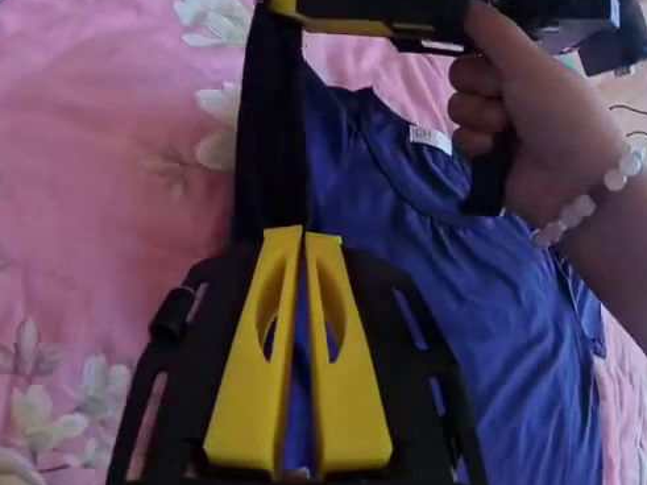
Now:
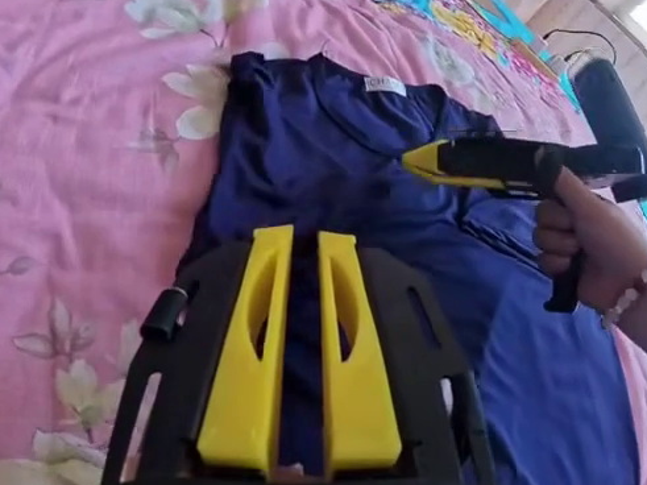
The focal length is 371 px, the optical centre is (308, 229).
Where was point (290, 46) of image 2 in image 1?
[340, 77]
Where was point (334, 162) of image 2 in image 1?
[355, 217]
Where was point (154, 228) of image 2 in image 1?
[146, 259]
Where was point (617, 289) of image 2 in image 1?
moved
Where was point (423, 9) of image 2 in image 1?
hidden
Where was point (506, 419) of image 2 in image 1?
out of view
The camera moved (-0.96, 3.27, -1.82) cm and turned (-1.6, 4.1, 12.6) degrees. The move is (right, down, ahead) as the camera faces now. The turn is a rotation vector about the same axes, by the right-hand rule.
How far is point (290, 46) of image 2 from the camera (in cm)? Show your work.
Match in image 1: (340, 77)
Lens distortion: too large to triangulate
Estimated depth ≈ 35.7 cm
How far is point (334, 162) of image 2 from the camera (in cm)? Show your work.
Match in image 1: (355, 217)
Lens distortion: small
With the camera's turn undone = (355, 217) rotated by (1.6, -4.1, -12.6) degrees = (324, 200)
Disparity in y = 200 − 162 = 38 px
Pixels from centre = 200 − 229 = -29 px
Depth = (focal length × move down − pixels from centre × move ahead) ÷ disparity = (371 × 3.27 − (-29) × (-1.82)) ÷ 38 = (1213.17 − 52.78) ÷ 38 = 1160.39 ÷ 38 = 30.5 cm
